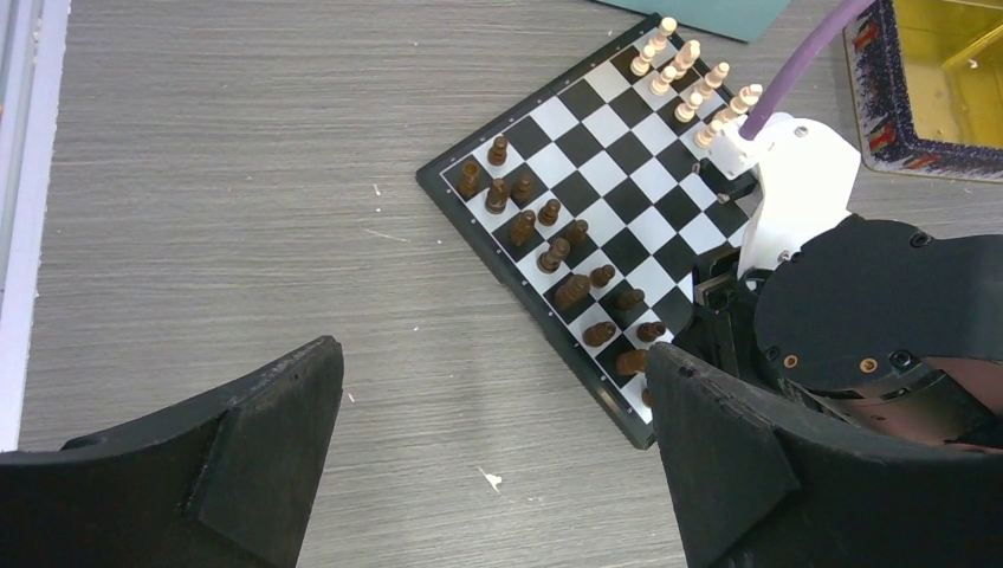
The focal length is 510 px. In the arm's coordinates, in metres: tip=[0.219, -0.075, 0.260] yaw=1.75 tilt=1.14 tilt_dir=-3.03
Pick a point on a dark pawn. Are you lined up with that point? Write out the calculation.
Dark pawn: pixel (499, 148)
Spot straight below the gripper: (450, 396)
Gap right in the picture: about 0.031 m
Gap up in the picture: about 0.187 m
Picture right, in the arm's axes = (cos(yaw), sin(yaw)) = (cos(1.75), sin(1.75)) = (-0.178, 0.984)
Picture up, in the arm's axes = (-sin(yaw), cos(yaw)) = (-0.984, -0.178)
Move = gap right * picture right + gap up * picture up = 0.031 * (-0.178, 0.984) + 0.187 * (-0.984, -0.178) = (-0.190, -0.003) m
New position = tip + move = (0.219, -0.075) + (-0.190, -0.003) = (0.029, -0.078) m
Distance to move = sqrt((-0.190)^2 + (-0.003)^2) = 0.190 m
Lined up (within 0.02 m)? 0.190 >= 0.02, so no
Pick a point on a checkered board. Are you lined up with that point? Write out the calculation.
Checkered board: pixel (600, 142)
Spot straight below the gripper: (450, 396)
Gap right in the picture: about 0.121 m
Gap up in the picture: about 0.213 m
Picture right, in the arm's axes = (cos(yaw), sin(yaw)) = (cos(1.75), sin(1.75)) = (-0.178, 0.984)
Picture up, in the arm's axes = (-sin(yaw), cos(yaw)) = (-0.984, -0.178)
Move = gap right * picture right + gap up * picture up = 0.121 * (-0.178, 0.984) + 0.213 * (-0.984, -0.178) = (-0.231, 0.081) m
New position = tip + move = (0.219, -0.075) + (-0.231, 0.081) = (-0.012, 0.006) m
Distance to move = sqrt((-0.231)^2 + 0.081^2) = 0.245 m
Lined up (within 0.02 m)? 0.245 >= 0.02, so no
